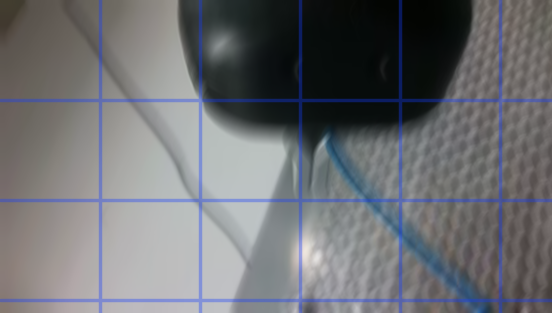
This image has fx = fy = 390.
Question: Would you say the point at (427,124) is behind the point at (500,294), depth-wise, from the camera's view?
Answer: yes

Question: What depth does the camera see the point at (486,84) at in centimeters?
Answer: Along the camera's viewing axis, the point at (486,84) is 39.3cm out.

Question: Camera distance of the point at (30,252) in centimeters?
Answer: Relative to the camera, the point at (30,252) sits at a depth of 138.3cm.

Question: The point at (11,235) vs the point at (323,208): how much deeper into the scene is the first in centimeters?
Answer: How much farther the point at (11,235) is than the point at (323,208) from the camera: 105.5cm.

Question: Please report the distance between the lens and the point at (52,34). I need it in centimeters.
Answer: The estimated depth of the point at (52,34) from the camera is 191.0cm.

